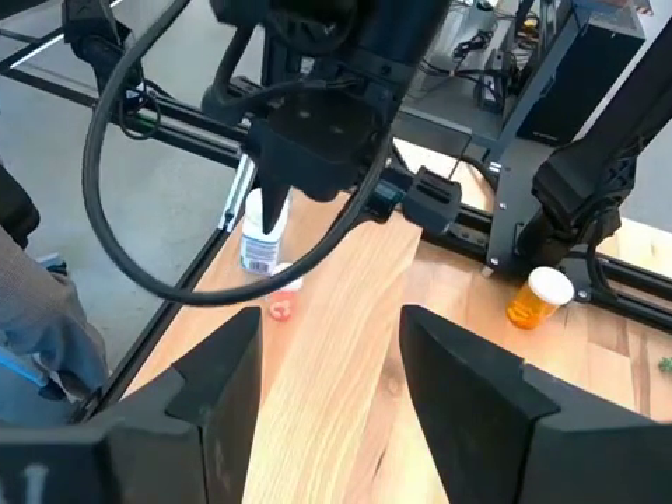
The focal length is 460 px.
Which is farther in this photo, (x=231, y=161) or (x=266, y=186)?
(x=231, y=161)

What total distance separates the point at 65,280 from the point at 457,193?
2.676ft

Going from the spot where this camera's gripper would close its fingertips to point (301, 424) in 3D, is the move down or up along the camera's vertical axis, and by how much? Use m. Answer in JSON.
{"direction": "down", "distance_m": 0.128}

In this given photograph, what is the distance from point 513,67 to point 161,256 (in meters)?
2.27

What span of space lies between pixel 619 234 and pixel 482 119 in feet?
6.34

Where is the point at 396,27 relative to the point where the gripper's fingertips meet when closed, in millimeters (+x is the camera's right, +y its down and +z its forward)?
(32, -138, 135)

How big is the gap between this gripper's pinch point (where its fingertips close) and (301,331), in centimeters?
33.7

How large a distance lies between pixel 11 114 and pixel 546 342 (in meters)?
2.20

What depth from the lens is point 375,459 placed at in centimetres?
42.0

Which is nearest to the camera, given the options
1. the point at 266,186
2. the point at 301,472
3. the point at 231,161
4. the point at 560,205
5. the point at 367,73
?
the point at 367,73

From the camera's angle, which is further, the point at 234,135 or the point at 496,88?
the point at 496,88

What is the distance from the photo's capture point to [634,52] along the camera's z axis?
6.785ft

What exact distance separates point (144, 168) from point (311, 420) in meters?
1.64

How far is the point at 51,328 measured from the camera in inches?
31.12

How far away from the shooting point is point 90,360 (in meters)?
0.95

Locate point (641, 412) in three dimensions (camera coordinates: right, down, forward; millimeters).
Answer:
(321, 170, 508)

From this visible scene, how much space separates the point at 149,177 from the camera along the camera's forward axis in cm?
173.6

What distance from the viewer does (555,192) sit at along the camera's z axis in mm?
507

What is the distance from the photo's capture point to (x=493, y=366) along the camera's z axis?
7.6 centimetres

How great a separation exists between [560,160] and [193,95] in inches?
80.38

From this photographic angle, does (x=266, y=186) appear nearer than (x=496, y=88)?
Yes

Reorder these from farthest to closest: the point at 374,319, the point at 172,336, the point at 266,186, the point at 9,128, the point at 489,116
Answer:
the point at 489,116
the point at 9,128
the point at 374,319
the point at 172,336
the point at 266,186

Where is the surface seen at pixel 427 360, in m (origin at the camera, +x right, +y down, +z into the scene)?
(0.018, 0.022, 0.094)

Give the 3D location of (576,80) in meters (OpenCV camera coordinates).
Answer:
(1.123, -0.808, 2.229)

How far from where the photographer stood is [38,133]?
5.802 ft

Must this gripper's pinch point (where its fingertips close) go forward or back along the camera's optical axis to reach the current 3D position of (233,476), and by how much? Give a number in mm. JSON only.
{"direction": "back", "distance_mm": 35}

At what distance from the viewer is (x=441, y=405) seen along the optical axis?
8.8cm
